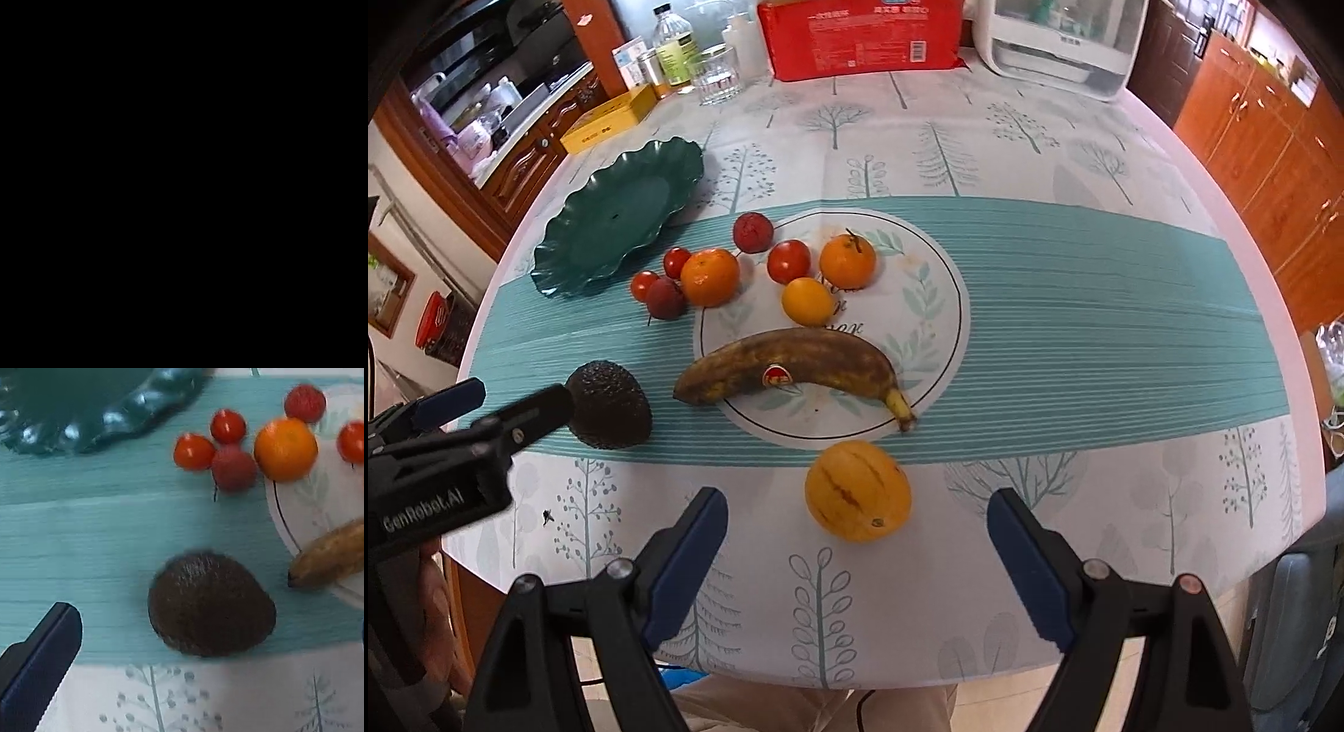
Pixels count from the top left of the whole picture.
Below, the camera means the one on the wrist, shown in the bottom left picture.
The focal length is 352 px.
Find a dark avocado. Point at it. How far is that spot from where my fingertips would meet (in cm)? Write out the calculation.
Where the fingertips would meet: pixel (217, 601), depth ≈ 13.1 cm
Dark avocado: pixel (210, 603), depth ≈ 17.2 cm
Forward = object depth - fingertip depth = 17.2 - 13.1 = 4.1 cm
Right of the fingertips ≈ -0.4 cm
Down from the fingertips ≈ 1.3 cm
Total distance = √(forward² + right² + down²) = √(4.1² + (-0.4)² + 1.3²) = 4.3 cm
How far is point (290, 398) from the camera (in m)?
0.263
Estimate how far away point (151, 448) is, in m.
0.265
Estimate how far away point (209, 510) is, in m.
0.247
